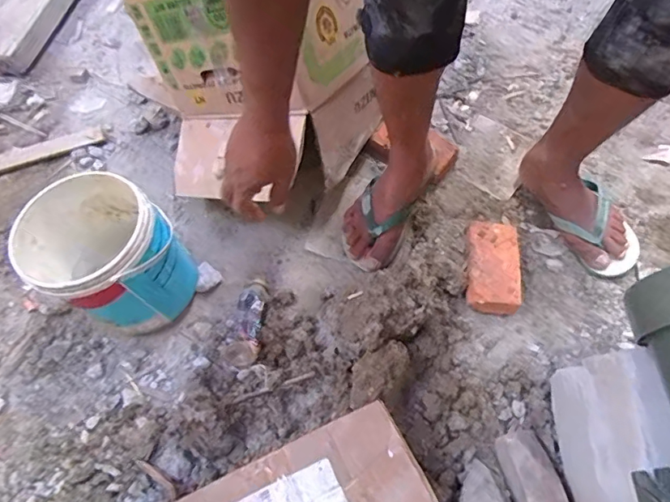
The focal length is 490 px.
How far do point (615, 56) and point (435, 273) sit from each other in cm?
39.5

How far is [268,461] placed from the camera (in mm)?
552

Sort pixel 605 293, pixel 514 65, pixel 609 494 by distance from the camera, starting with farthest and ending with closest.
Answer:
pixel 514 65, pixel 605 293, pixel 609 494

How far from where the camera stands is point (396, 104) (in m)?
0.713

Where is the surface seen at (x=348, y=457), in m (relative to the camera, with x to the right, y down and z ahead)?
(0.017, 0.241, 0.569)

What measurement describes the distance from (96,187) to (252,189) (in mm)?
292

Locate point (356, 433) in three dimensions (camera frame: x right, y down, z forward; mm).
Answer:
(27, 220, 588)

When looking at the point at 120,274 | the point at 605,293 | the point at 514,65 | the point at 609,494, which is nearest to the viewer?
the point at 609,494

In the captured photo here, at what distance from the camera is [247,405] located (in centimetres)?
72.7

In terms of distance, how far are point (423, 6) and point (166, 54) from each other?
439 mm

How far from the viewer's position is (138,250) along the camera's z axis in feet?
2.123

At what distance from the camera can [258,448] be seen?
2.295 feet

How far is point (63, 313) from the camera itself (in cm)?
81.2

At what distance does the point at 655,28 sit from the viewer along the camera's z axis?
534 millimetres

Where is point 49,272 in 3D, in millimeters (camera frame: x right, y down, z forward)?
(-415, 31, 741)

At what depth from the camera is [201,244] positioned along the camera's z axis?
86.5 centimetres

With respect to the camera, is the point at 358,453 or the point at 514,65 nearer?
the point at 358,453

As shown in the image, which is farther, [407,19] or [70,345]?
[70,345]

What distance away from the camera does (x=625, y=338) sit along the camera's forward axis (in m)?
0.712

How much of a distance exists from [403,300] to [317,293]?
171mm

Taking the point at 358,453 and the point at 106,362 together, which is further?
the point at 106,362

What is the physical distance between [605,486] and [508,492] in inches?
5.18

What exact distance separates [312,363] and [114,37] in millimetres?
901
